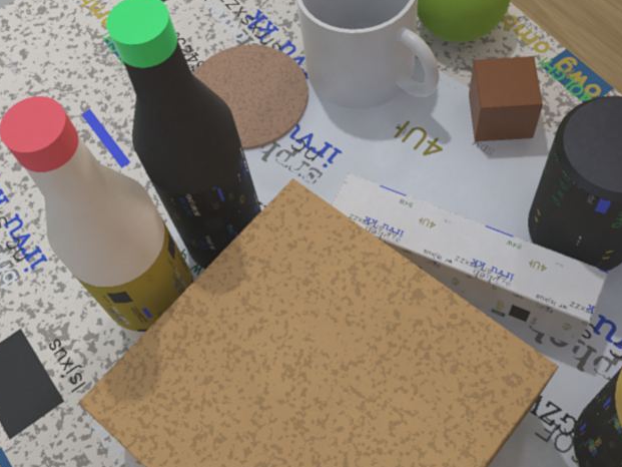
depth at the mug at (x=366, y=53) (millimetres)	560
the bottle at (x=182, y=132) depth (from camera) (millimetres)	424
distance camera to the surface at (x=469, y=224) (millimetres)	516
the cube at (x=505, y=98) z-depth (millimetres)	560
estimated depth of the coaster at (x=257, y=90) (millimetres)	631
